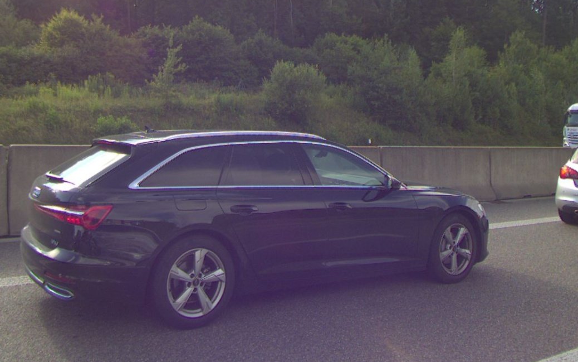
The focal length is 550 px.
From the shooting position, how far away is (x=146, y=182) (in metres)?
4.05

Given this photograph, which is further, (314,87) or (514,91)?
(514,91)

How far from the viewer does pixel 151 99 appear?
32623 mm

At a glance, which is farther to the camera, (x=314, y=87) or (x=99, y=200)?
(x=314, y=87)

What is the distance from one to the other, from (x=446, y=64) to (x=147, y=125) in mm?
29058

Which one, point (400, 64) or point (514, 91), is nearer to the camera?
point (400, 64)

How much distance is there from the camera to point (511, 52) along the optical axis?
62.7 m

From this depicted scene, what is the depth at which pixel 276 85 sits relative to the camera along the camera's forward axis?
37.3 meters

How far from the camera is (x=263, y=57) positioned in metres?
47.1

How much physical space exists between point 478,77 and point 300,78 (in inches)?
813

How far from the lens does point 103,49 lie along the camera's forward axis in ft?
123

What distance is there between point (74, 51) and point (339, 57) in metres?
23.2

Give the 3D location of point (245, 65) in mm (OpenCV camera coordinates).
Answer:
(-3630, -9251, 45248)

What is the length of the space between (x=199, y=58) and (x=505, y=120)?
2790cm

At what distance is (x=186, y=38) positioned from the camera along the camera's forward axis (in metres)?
42.4

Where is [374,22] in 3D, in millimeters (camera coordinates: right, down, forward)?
(12212, -21981, 79849)

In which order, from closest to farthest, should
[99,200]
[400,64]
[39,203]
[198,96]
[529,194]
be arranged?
[99,200]
[39,203]
[529,194]
[198,96]
[400,64]

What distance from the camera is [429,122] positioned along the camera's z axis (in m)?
44.7

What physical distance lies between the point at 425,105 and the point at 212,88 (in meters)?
17.1

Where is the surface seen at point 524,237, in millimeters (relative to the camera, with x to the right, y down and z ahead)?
(3255, 740, 8288)

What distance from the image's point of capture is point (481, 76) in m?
53.4

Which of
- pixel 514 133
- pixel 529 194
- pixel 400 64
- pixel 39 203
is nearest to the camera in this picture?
pixel 39 203

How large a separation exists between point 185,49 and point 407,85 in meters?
18.4
